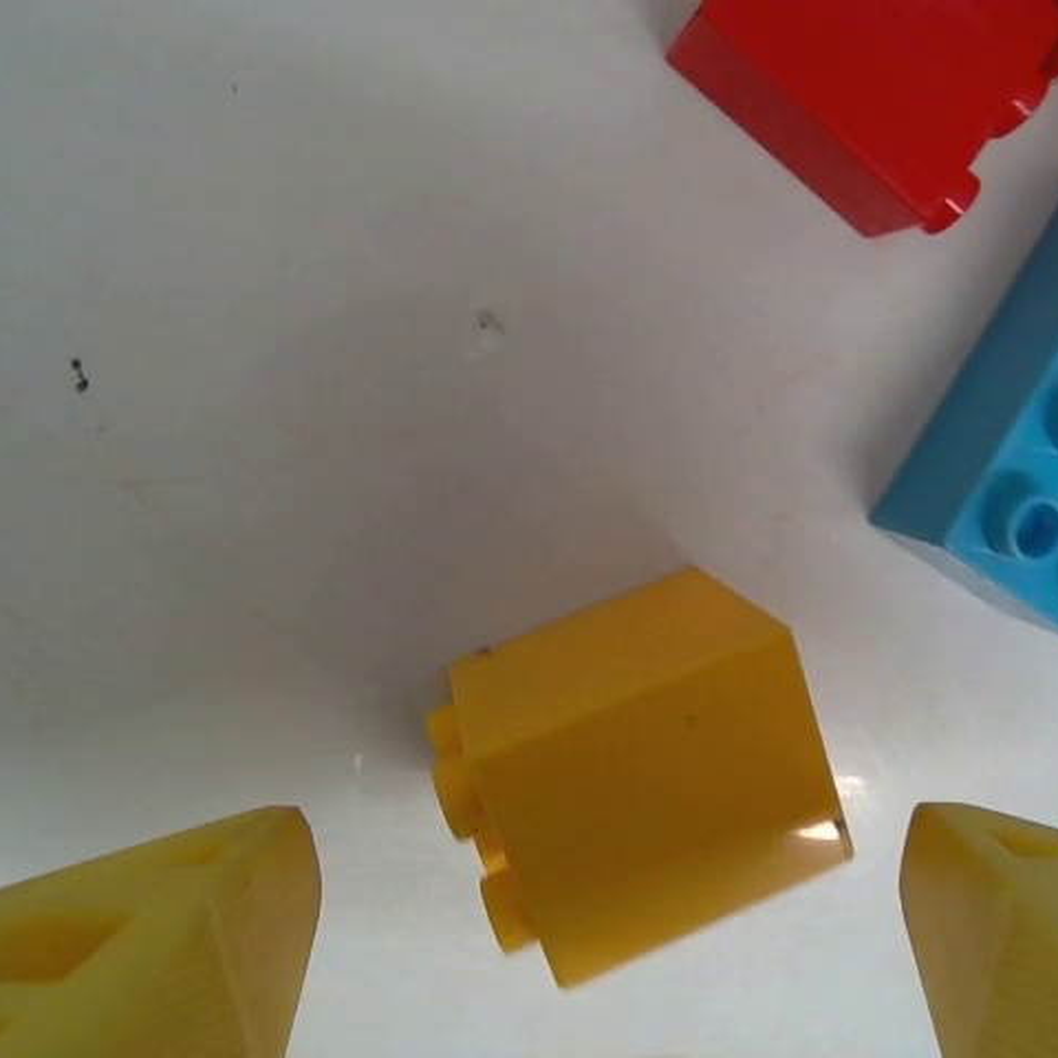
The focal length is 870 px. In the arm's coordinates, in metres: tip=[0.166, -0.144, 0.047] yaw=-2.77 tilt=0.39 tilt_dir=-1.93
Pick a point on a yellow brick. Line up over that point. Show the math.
Yellow brick: pixel (638, 772)
Where the gripper would land: (607, 848)
Gap right in the image ≈ 0.004 m
Gap up in the image ≈ 0.008 m
Image right, in the arm's axes = (cos(yaw), sin(yaw)) = (cos(-2.77), sin(-2.77)) = (-0.932, -0.363)
Image up, in the arm's axes = (-sin(yaw), cos(yaw)) = (0.363, -0.932)
Move = gap right × image right + gap up × image up = 0.004 × (-0.932, -0.363) + 0.008 × (0.363, -0.932) = (-0.001, -0.009) m
New position = tip + move = (0.166, -0.144) + (-0.001, -0.009) = (0.165, -0.153) m
Length of the move = √((-0.001)² + (-0.009)²) = 0.009 m
Lined up before moving (within 0.02 m)? 0.009 < 0.02, so yes
